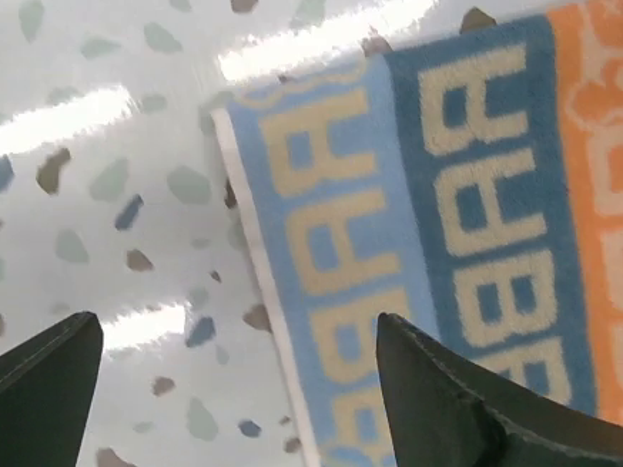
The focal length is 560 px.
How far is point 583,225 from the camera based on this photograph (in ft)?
0.77

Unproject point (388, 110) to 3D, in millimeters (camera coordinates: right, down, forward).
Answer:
(29, -48, 219)

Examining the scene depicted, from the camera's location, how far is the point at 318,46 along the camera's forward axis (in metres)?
0.21

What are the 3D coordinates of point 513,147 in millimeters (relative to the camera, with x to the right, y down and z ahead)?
(80, -34, 226)

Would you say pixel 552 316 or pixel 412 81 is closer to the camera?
pixel 412 81

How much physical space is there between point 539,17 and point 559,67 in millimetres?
21

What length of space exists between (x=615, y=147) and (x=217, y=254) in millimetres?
165

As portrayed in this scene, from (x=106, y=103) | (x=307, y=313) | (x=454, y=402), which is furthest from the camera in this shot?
(x=307, y=313)

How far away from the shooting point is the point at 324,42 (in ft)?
0.71

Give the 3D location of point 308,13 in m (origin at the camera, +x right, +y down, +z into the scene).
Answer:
(-0.001, -0.084, 0.213)

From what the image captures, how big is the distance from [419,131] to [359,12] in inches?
2.03

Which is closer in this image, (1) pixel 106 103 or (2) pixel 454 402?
(2) pixel 454 402

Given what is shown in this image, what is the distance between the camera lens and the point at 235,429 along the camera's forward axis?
24.1 cm

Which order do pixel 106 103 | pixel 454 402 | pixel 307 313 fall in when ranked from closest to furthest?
pixel 454 402 < pixel 106 103 < pixel 307 313

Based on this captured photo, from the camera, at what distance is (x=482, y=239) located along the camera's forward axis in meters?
0.23

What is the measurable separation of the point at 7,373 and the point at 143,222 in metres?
0.13

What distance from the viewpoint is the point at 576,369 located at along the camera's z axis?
24.6 cm

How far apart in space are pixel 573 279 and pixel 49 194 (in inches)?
8.54

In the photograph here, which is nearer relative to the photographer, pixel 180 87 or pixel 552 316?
pixel 180 87

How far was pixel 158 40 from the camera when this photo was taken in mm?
208

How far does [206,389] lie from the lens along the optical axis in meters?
0.24

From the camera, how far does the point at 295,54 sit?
0.21 metres

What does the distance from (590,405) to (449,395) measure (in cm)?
19.0
